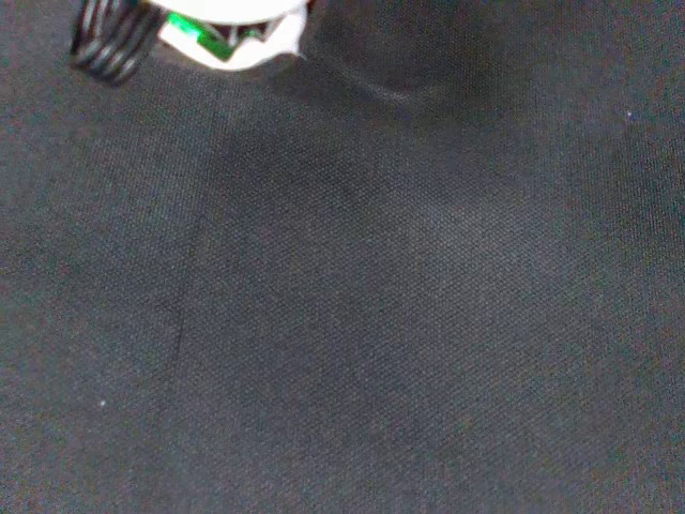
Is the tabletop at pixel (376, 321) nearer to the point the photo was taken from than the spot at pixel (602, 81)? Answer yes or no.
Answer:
Yes.
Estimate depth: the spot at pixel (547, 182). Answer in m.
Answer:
0.146 m.
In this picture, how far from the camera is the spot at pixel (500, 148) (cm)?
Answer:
14.7 cm.
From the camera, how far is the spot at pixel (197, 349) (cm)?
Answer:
12.5 cm.
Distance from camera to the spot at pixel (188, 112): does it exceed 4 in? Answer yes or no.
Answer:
Yes.
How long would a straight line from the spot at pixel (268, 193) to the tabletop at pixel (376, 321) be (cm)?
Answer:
3.5 cm.
